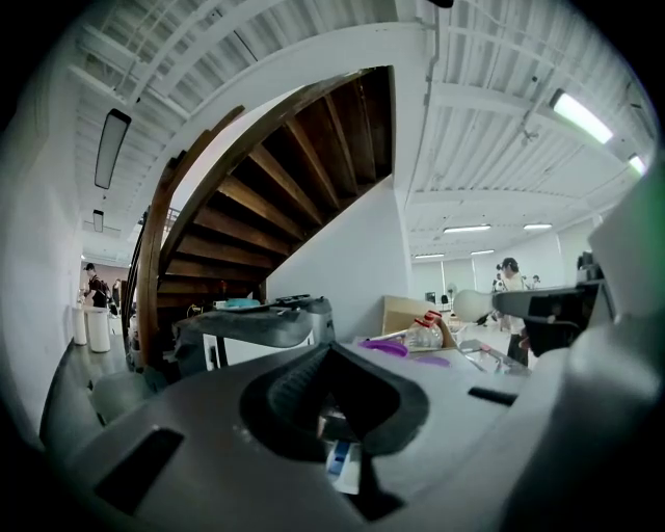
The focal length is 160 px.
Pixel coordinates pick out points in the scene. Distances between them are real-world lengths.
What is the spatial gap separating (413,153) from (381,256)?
42.91 inches

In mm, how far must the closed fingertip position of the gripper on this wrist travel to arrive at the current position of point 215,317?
714

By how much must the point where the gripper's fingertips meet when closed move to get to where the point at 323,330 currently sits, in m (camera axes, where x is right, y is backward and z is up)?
(-0.057, -1.135, -0.484)

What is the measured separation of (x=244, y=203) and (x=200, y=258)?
64.3 cm

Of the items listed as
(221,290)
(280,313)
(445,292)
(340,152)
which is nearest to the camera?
(280,313)

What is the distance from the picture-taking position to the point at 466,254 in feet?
15.60

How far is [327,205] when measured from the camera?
163.4 cm

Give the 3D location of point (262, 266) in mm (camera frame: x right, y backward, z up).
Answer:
(-777, -1732, -2)

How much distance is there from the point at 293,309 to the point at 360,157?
4.719 ft

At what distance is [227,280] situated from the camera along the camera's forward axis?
1.50 m

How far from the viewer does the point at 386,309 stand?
1.41 meters

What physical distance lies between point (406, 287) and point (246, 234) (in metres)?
1.66

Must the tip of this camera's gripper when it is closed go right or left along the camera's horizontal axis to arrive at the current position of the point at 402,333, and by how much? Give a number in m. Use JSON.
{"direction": "right", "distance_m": 0.520}

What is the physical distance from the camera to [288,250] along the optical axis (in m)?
1.86

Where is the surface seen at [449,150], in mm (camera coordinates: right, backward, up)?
(1351, -1265, 1314)

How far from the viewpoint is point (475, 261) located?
15.175 ft

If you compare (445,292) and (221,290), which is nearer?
(221,290)

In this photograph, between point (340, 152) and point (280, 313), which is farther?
point (340, 152)

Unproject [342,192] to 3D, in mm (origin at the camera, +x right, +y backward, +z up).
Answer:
(143, -1649, 823)

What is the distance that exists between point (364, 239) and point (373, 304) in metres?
0.73

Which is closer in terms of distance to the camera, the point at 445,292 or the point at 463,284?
the point at 463,284

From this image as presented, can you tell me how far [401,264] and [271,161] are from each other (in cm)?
153.2

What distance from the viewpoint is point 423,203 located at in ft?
6.99

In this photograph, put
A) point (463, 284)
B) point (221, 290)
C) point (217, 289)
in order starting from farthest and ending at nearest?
1. point (463, 284)
2. point (217, 289)
3. point (221, 290)

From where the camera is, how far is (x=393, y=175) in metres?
1.57

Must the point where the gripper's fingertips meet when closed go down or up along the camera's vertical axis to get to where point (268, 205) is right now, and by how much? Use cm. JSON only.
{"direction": "up", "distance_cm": 55.9}

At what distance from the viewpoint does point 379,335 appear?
1570 millimetres
